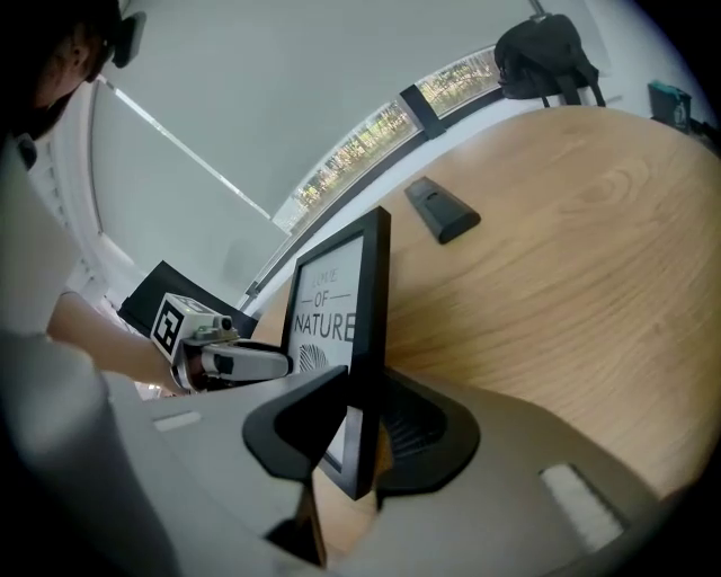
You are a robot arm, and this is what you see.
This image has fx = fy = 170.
**Report the depth value at the remote at [441, 210]. In centimeters, please.**
Approximately 18.1 cm

**Distance of point [207, 275] from the lens in centimeters?**
Approximately 109.8 cm

**Find the distance between point [305, 266] and the camera. In centimeters, please.**
Approximately 18.4 cm

**Depth to point [377, 294], please. In centimeters, please.**
Approximately 11.1 cm

**I need the actual distance from the remote at [441, 210] to point [229, 289], not the on-screen one. In centimeters, please.**
Approximately 161.0 cm

**How far into the scene is point [229, 289], counting from the camera in centimeters?**
Approximately 122.5 cm

**Next: point [261, 372] or point [409, 179], which is closer to the camera?**
Point [261, 372]

**How far off is point [261, 372] from point [394, 145] in centimeters?**
Approximately 94.8 cm

